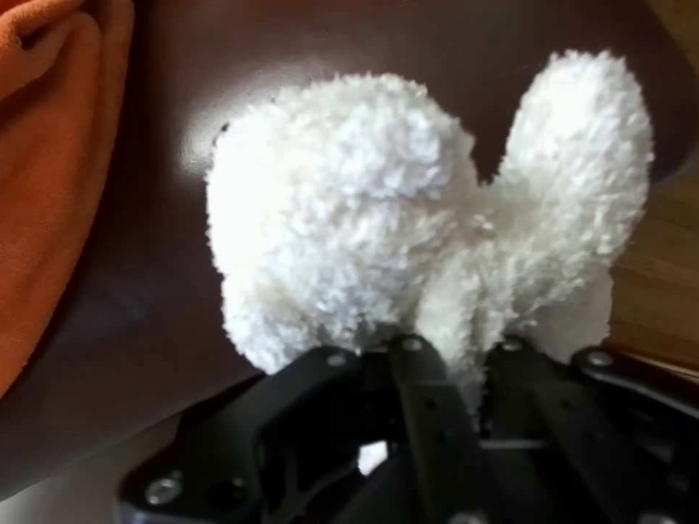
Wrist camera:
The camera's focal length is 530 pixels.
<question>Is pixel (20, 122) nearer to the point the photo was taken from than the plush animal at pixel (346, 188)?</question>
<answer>no</answer>
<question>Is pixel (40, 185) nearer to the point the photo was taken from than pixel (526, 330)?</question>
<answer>no</answer>
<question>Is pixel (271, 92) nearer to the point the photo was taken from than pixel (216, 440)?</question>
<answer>no</answer>
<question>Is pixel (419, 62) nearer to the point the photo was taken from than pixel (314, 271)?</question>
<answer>no</answer>
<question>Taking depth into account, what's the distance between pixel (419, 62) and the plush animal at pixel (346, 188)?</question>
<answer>about 25.4 cm</answer>
